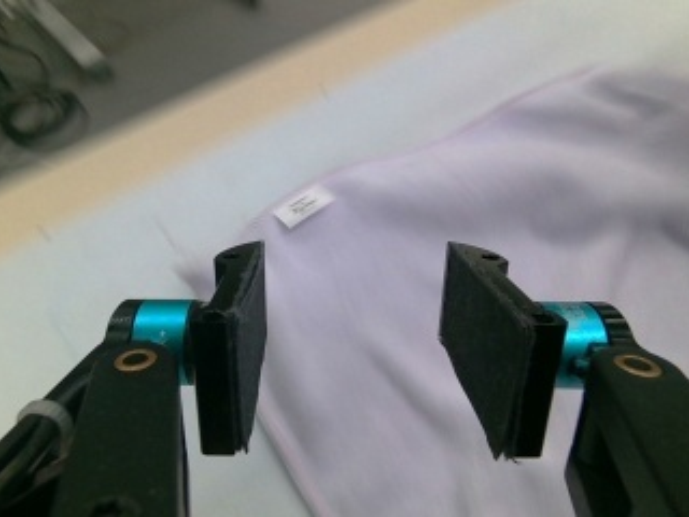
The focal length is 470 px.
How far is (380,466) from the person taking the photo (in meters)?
0.197

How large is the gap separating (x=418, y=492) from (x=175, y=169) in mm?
223

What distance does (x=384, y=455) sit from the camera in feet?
0.654

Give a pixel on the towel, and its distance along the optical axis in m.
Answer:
(500, 194), 0.276 m

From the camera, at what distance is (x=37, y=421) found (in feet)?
0.203

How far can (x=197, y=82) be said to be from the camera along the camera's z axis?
1.275 meters

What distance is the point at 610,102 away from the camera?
1.051 feet

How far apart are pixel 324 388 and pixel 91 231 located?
0.163m

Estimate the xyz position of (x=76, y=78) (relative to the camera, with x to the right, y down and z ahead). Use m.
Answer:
(-0.767, -0.515, 1.276)

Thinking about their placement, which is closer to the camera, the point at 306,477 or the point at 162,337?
the point at 162,337

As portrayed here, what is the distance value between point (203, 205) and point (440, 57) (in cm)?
20.5

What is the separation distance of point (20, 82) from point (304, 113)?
1377 millimetres

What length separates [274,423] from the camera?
8.09 inches

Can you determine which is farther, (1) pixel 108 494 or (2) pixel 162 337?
(2) pixel 162 337

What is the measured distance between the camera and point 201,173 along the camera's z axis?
28.3 centimetres

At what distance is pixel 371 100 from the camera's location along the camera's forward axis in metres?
0.318

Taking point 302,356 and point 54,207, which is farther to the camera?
point 54,207

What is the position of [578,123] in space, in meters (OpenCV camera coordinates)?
(0.148, -0.086, 0.308)
